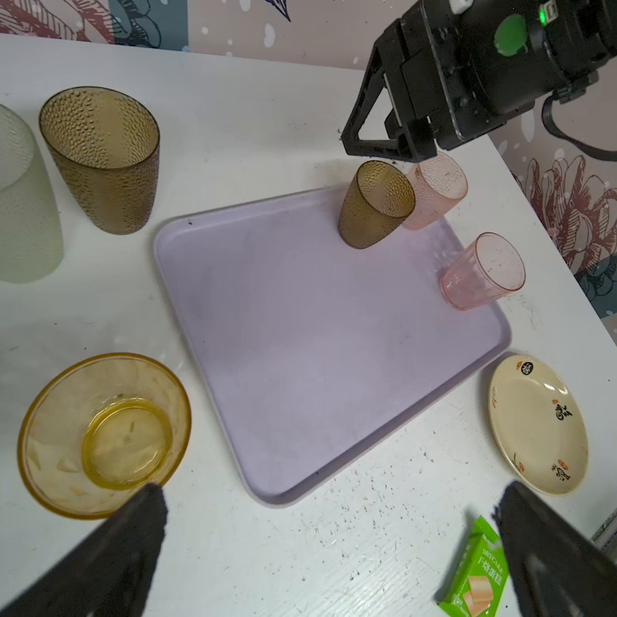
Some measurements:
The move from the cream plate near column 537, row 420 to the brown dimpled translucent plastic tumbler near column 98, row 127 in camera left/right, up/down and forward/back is 17.8 inches to the left, 10.9 inches up and 5.4 inches back.
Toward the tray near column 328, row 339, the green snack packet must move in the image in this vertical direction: up.
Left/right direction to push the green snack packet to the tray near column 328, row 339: left.
